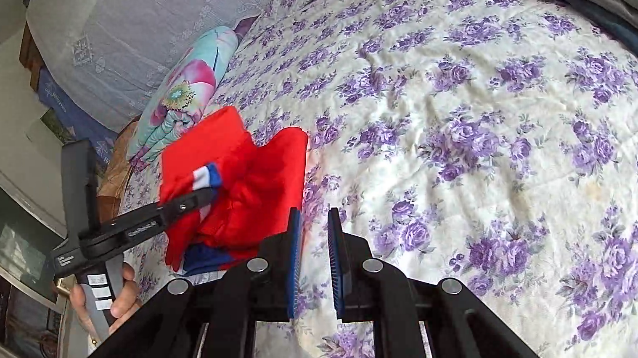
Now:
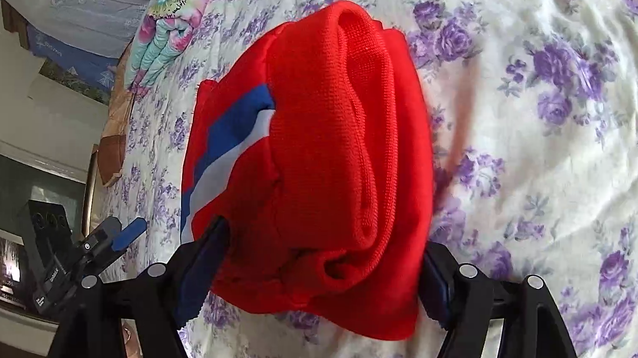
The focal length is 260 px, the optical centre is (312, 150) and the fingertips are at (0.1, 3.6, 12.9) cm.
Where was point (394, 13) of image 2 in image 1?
[309, 124]
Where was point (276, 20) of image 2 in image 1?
[253, 126]
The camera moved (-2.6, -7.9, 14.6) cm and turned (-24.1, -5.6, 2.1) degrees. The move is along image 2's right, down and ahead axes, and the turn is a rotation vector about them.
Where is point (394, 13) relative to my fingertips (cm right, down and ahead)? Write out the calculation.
In image 1: (309, 124)
Lens distortion: too large to triangulate
Depth: about 13.3 cm
Right of the camera: about 4.9 cm
Down from the camera: about -8.2 cm
From the fingertips = (right, down, depth) - fingertips = (4.9, -8.2, 13.3) - (0.1, 3.6, 12.9) = (4.8, -11.8, 0.4) cm
If I closed now, would that point be between the fingertips? no
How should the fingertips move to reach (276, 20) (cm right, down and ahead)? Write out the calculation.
In image 1: (253, 126)
Lens distortion: too large to triangulate
Depth: about 22.9 cm
Right of the camera: about -3.5 cm
Down from the camera: about -12.7 cm
From the fingertips = (right, down, depth) - fingertips = (-3.5, -12.7, 22.9) - (0.1, 3.6, 12.9) = (-3.6, -16.3, 10.0) cm
If I closed now, would that point be between the fingertips? no
